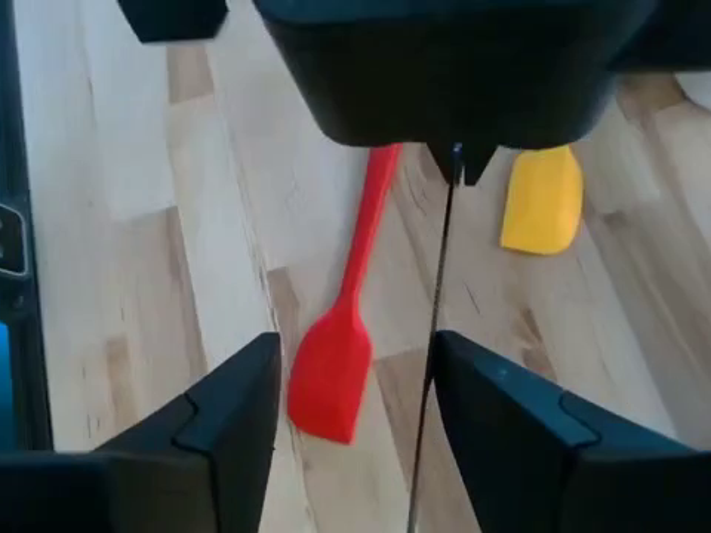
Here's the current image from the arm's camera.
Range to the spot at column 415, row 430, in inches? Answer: 9.5 in.
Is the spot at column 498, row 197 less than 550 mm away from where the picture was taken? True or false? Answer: True.
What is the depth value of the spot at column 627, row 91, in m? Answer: 0.280 m.
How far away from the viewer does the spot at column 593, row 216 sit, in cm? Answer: 26.3 cm.
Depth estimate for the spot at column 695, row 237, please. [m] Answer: 0.257 m.
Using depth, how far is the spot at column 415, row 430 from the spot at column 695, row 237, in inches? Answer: 6.8 in.
